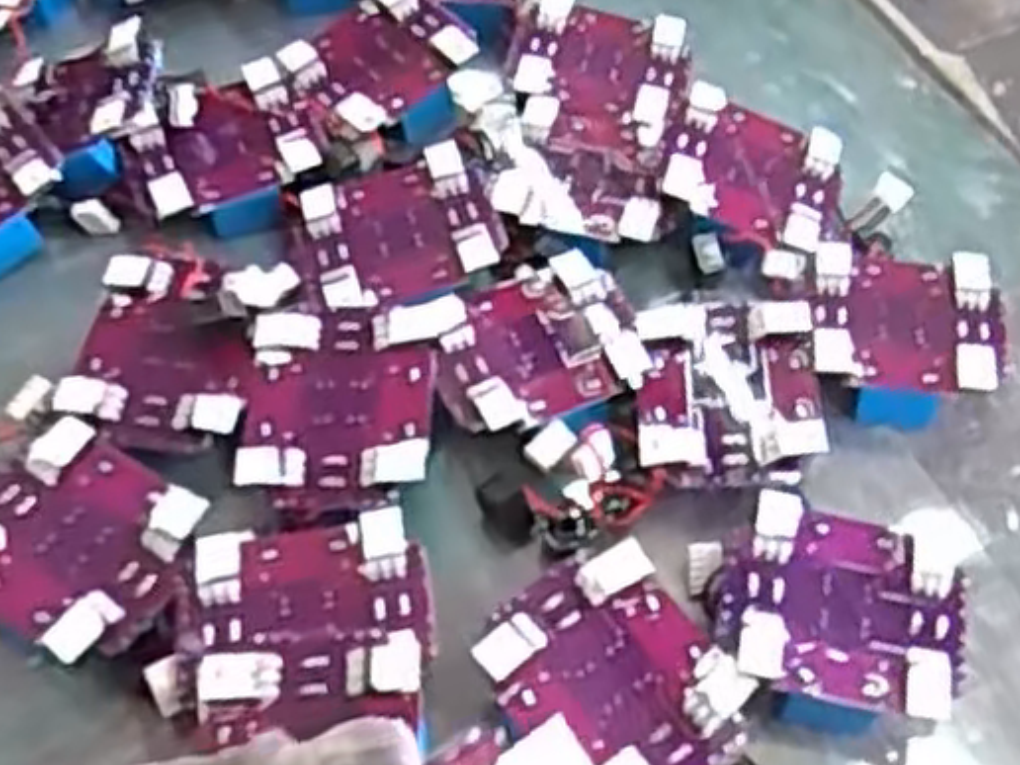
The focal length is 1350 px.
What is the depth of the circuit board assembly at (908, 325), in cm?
66.4
